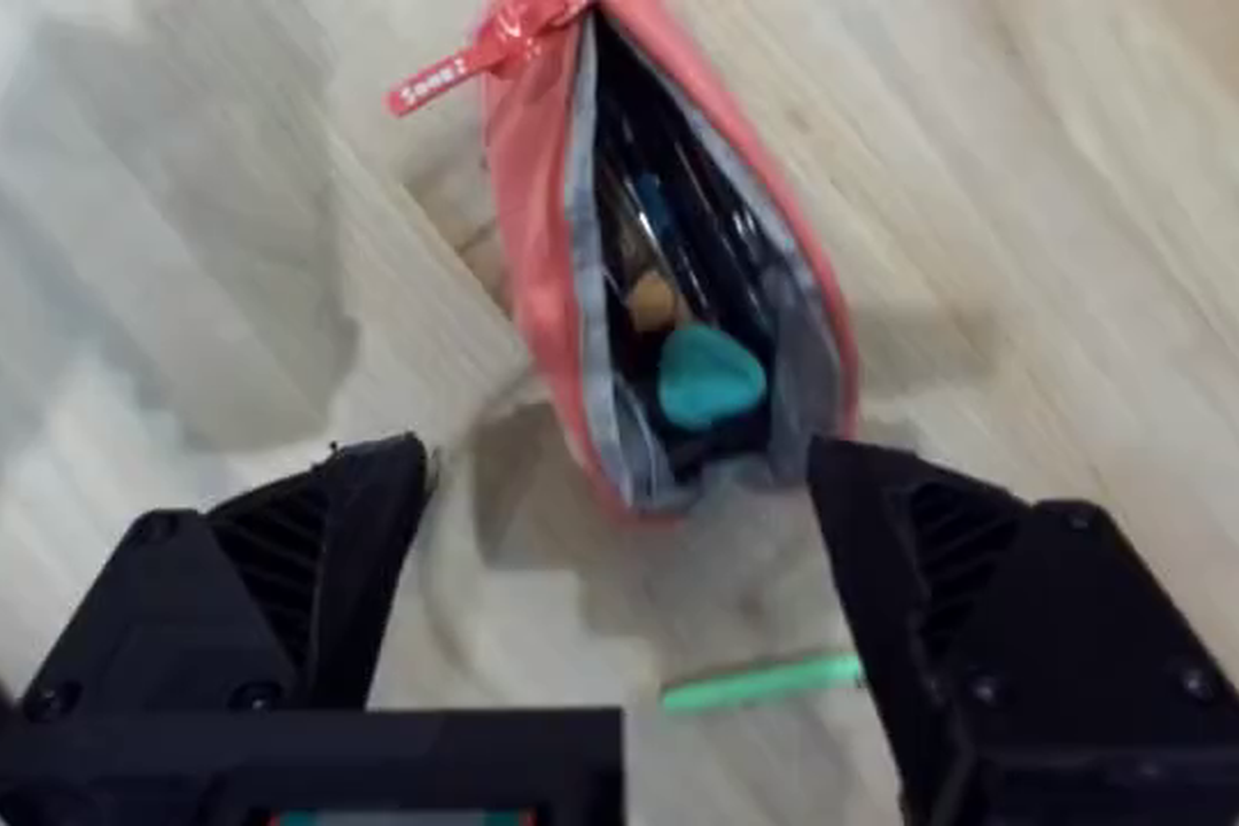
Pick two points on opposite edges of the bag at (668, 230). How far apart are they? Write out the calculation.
Real size ≈ 9.9 cm
Opposite edges: (514, 312), (778, 173)
Size in the image = sqrt((778 - 514)^2 + (312 - 173)^2) = 298 px
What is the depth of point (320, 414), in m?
0.366
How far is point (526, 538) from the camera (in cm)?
36.6
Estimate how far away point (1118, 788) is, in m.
0.102
